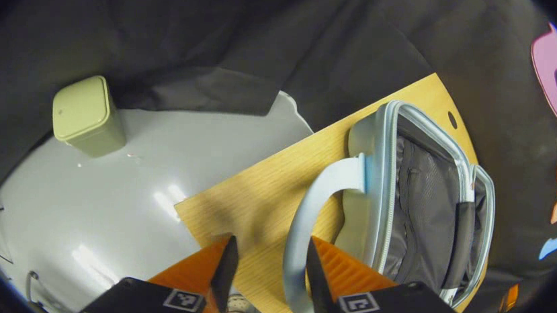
(1) Is distance camera to the spot at pixel 157,270 smaller than 30 centimetres?
Solution: nope
(2) I want to know how far the spot at pixel 100,127 is from the spot at pixel 293,11.
Solution: Around 68.0 centimetres, point to point.
(3) How far is the spot at pixel 267,89 from where the picture was taken?
Solution: I'd estimate 87.3 centimetres.
(4) Is the spot at pixel 355,80 less than 150 centimetres from the camera?
Solution: yep
(5) How far is the spot at pixel 293,11 from me, looking through this camera?
Solution: I'd estimate 50.4 centimetres.
